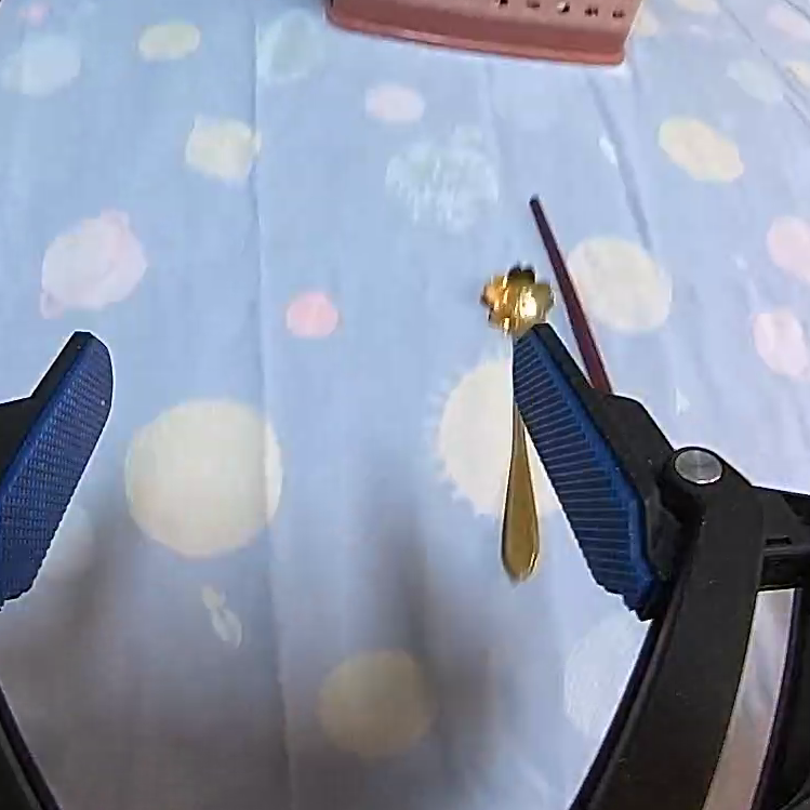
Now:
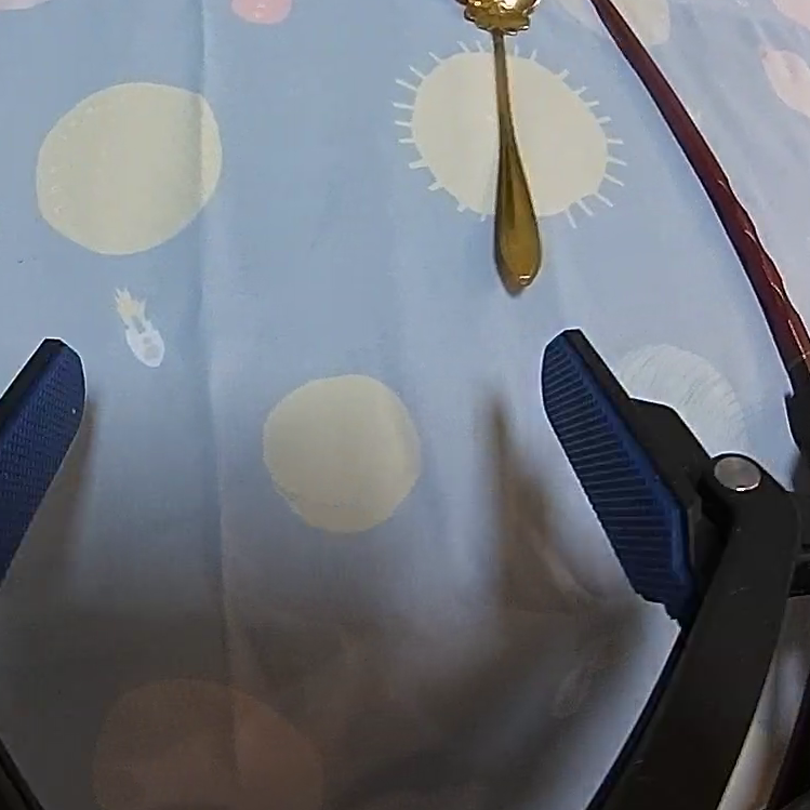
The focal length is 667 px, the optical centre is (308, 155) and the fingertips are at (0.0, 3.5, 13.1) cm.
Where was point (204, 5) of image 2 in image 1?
[261, 318]
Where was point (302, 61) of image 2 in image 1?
[348, 378]
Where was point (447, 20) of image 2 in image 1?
[473, 327]
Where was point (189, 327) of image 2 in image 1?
[262, 615]
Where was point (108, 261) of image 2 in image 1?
[192, 560]
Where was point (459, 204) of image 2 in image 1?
[475, 510]
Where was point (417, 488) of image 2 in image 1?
[433, 726]
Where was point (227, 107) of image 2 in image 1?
[286, 427]
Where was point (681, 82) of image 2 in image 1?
[674, 365]
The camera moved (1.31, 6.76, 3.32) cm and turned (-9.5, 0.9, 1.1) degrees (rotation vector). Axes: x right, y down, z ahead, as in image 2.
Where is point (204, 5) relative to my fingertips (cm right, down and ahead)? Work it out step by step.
Same point in image 1: (261, 318)
Lens distortion: small
With the camera's turn undone = (261, 318) rotated by (9.5, -0.9, -1.1) degrees = (254, 205)
Disparity in y = 205 - 5 = 200 px
Pixels from centre = 205 - 155 = 50 px
Depth = (focal length * move down - pixels from centre * move ahead) / disparity = (667 * 6.76 - 50 * 3.32) / 200 = (4508.92 - 166) / 200 = 4342.92 / 200 = 21.7 cm
Right of the camera = (x - centre x) * depth / focal length = (204 - 308) * 21.7 / 667 = -3.4 cm
Down from the camera = (y - centre y) * depth / focal length = (5 - 155) * 21.7 / 667 = -4.9 cm
Offset = (right, down, depth) - fingertips = (-3.4, -4.9, 21.7) - (0.0, 3.5, 13.1) = (-3.4, -8.4, 8.6) cm
Between the fingers? no
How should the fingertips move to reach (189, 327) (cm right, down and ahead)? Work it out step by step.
Same point in image 1: (262, 615)
Lens distortion: too large to triangulate
Estimated depth ~ 14.6 cm
Right of the camera ~ -2.7 cm
Down from the camera ~ 3.9 cm
Offset = (right, down, depth) - fingertips = (-2.7, 3.9, 14.6) - (0.0, 3.5, 13.1) = (-2.7, 0.4, 1.5) cm
Between the fingers? maybe
